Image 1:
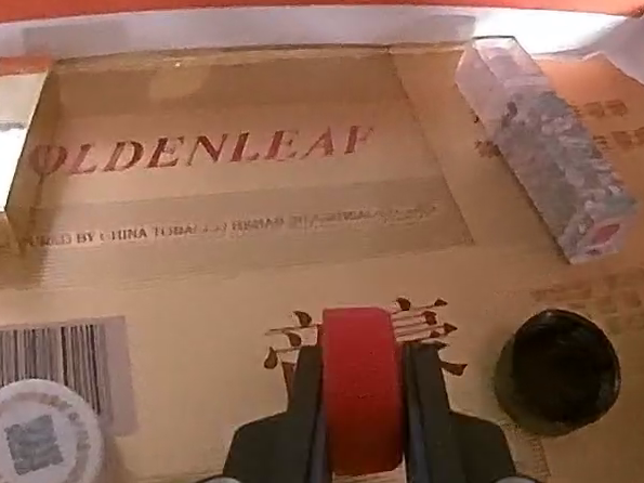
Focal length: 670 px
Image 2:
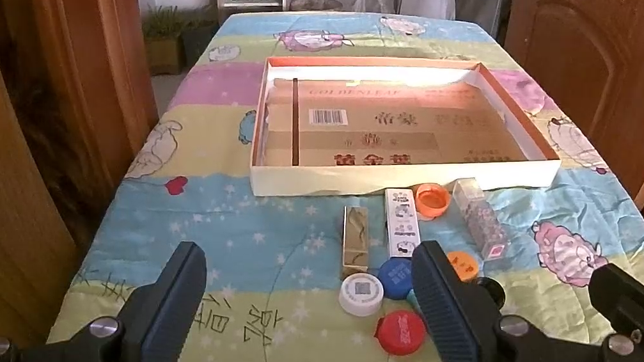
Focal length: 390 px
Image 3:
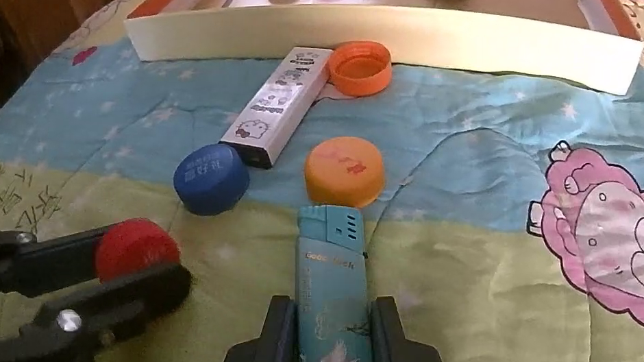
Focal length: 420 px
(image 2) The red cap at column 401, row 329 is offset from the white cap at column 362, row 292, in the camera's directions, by 2.3 cm to the right, 1.9 cm down and 2.4 cm back.
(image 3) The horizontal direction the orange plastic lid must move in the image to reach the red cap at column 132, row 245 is left.
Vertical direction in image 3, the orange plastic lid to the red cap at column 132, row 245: down.
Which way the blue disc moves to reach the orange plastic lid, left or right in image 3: right.
